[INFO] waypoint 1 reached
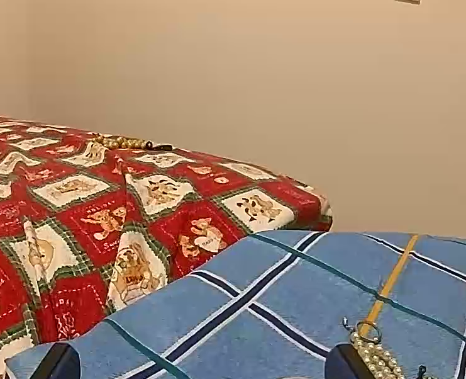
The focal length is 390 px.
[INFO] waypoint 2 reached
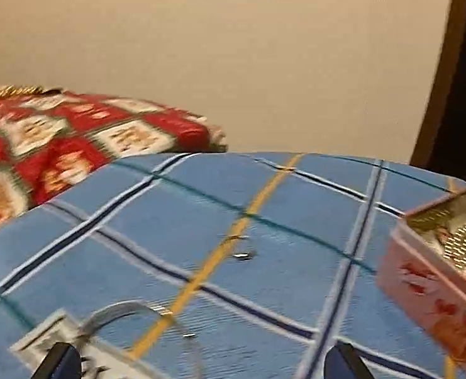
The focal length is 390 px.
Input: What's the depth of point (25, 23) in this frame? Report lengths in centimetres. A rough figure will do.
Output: 146
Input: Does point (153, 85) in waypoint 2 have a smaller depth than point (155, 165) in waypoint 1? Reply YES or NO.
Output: NO
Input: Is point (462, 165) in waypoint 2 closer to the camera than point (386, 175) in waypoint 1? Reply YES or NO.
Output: NO
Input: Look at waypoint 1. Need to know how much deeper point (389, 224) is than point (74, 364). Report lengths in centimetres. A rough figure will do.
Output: 126
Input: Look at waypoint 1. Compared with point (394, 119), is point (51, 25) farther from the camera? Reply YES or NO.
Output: YES
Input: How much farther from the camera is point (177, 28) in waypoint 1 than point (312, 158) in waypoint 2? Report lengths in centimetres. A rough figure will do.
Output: 113
